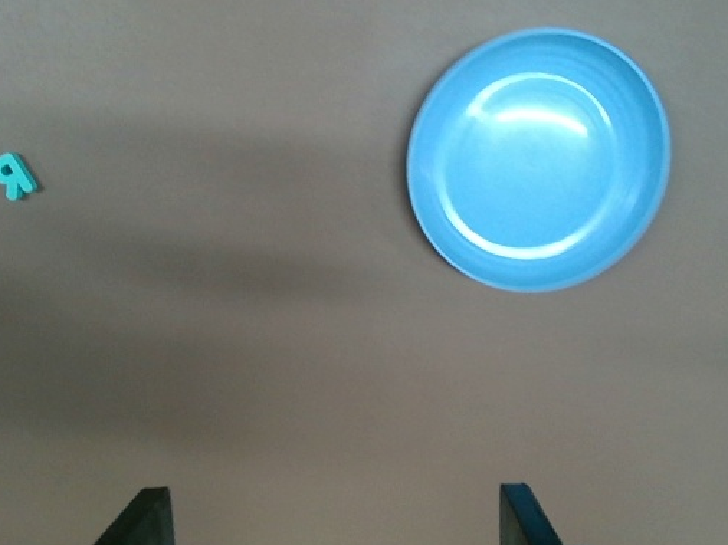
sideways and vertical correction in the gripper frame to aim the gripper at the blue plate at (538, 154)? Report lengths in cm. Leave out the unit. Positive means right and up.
[14.4, 13.4]
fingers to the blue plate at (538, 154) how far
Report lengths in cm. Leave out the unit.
35.2
